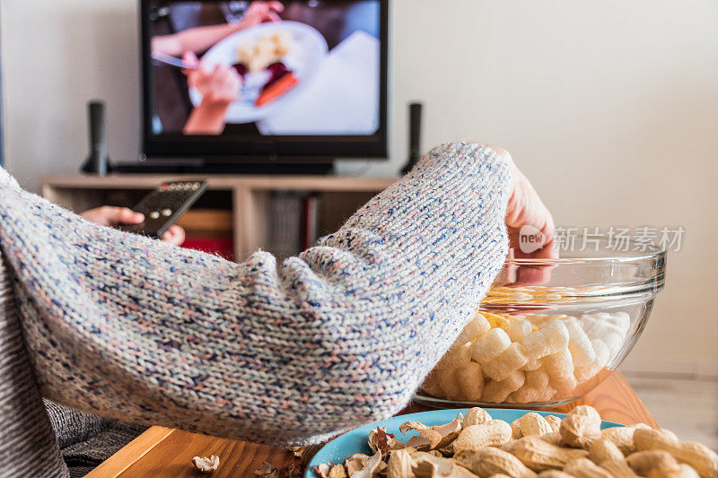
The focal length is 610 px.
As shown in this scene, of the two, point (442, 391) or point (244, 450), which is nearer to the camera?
point (244, 450)

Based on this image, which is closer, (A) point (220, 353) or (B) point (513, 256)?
(A) point (220, 353)

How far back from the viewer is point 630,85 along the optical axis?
210 cm

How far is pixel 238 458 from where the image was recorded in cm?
43

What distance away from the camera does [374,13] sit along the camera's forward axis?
2.06 m

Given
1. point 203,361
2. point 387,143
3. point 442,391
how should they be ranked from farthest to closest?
point 387,143 > point 442,391 > point 203,361

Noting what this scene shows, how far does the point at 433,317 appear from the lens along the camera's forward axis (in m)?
0.37

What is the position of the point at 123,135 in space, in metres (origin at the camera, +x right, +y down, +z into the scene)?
(-0.94, -0.41, 2.44)

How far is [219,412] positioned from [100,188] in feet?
7.33

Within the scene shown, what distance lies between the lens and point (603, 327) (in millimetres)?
530

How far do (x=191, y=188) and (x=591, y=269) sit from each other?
0.79 meters

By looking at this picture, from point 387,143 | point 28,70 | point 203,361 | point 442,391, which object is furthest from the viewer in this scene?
point 28,70

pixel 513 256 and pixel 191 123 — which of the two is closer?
pixel 513 256

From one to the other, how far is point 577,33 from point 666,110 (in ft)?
1.32

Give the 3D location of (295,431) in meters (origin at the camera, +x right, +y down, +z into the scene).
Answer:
(-0.04, 0.11, 0.35)

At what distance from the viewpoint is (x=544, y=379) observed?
0.50 m

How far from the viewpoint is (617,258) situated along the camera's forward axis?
50 cm

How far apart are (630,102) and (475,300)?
198 centimetres

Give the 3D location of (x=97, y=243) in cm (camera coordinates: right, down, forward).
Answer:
(-15, 0, 35)

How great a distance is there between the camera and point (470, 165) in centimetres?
47

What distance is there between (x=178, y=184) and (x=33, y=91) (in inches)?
66.8

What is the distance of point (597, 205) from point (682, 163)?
0.31 m

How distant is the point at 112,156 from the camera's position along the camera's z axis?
2457 millimetres
